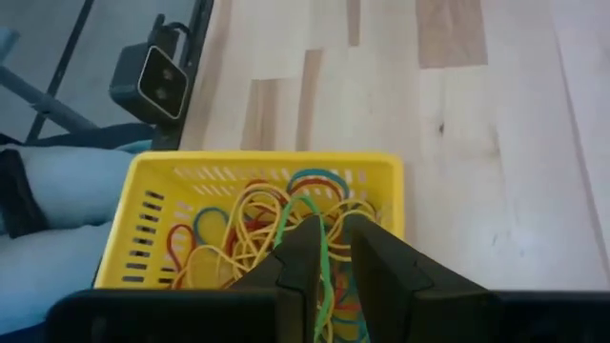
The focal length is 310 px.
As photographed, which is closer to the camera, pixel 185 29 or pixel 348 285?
pixel 348 285

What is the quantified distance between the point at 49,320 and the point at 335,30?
0.26 m

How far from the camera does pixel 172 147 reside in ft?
0.80

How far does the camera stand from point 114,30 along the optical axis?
1.60 m

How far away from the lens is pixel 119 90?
210 mm

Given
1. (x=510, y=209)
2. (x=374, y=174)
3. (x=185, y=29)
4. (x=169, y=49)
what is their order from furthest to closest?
(x=185, y=29) → (x=169, y=49) → (x=510, y=209) → (x=374, y=174)

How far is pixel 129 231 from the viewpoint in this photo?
17.2cm

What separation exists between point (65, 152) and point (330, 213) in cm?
60.0

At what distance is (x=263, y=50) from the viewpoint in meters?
0.26

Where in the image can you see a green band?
[322,257]

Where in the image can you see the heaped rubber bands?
(238, 233)

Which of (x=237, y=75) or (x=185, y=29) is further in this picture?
(x=185, y=29)

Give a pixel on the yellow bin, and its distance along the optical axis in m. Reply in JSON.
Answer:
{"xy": [257, 167], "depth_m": 0.170}

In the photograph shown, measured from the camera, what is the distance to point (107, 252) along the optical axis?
0.16m

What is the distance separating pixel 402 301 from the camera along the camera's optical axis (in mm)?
63

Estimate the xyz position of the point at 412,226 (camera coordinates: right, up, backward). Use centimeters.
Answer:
(6.4, -3.2, -18.8)

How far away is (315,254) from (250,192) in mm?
119

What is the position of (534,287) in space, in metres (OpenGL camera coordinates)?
(0.122, -0.061, -0.164)

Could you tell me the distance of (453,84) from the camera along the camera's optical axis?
214mm

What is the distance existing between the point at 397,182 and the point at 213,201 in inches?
5.16
